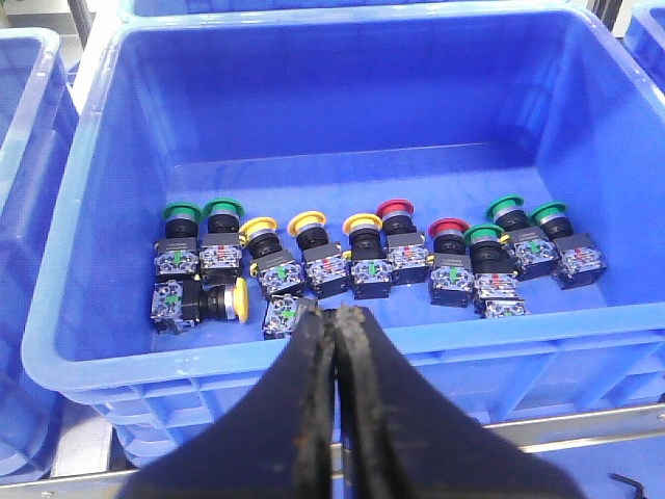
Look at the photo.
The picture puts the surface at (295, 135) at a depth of 21in.
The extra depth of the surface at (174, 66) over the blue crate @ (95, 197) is 5in.
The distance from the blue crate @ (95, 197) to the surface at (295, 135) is 10in.
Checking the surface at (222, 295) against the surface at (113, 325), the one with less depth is the surface at (113, 325).
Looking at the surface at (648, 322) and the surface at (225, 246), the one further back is the surface at (225, 246).
